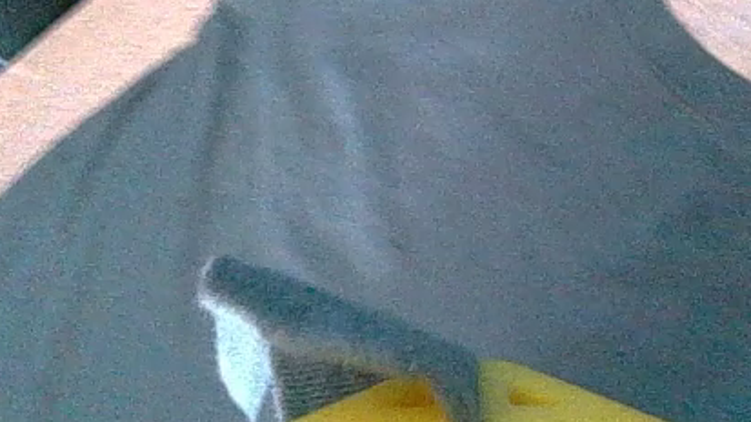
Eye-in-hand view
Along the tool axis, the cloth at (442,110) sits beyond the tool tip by 11.3 inches.
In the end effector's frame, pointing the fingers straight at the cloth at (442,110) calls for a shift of 0.5 inches to the left and 3.5 inches down.
